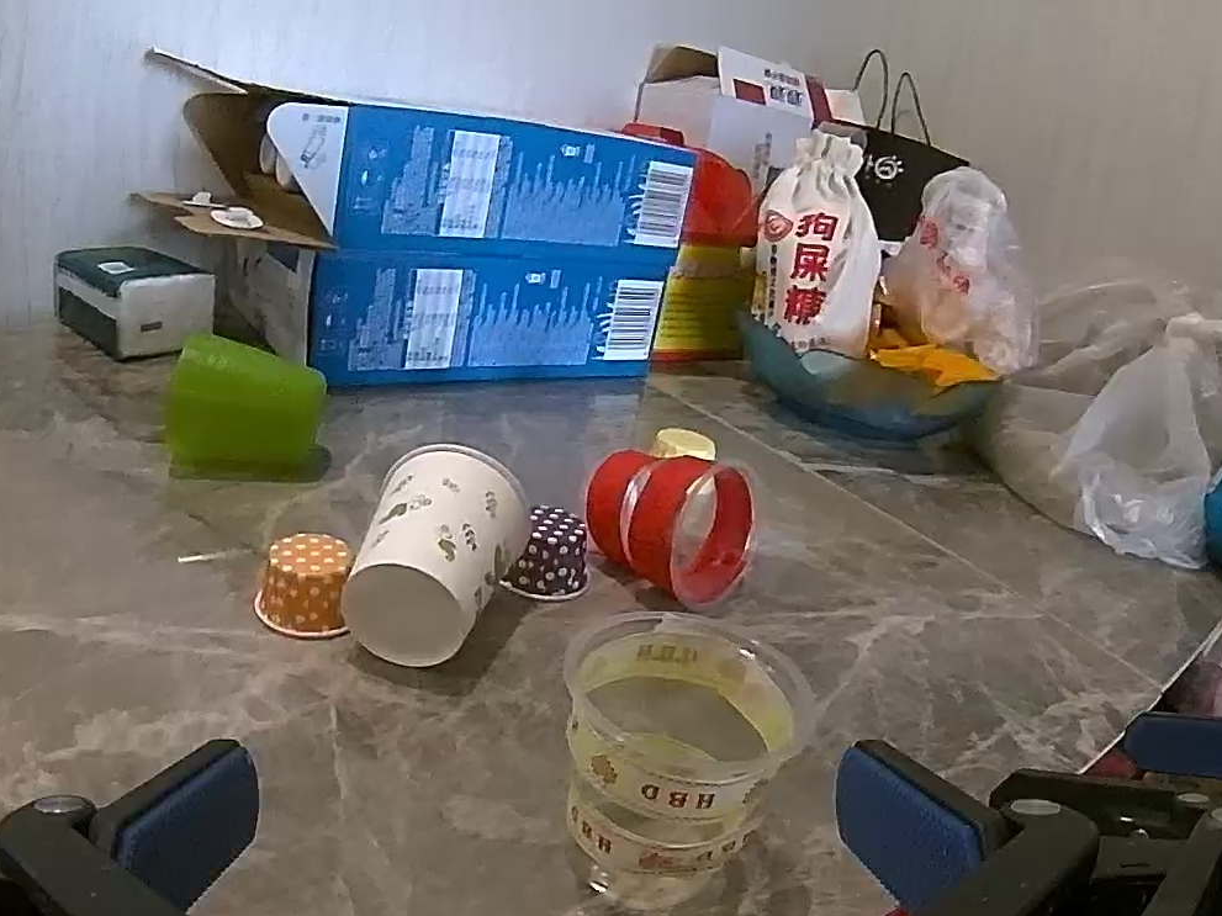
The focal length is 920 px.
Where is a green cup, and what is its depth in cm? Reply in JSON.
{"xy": [239, 407], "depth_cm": 50.3}
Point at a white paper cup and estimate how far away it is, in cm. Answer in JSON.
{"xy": [453, 524], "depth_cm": 38.3}
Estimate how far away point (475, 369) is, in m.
0.728
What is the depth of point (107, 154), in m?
0.715
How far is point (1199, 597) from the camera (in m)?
0.594
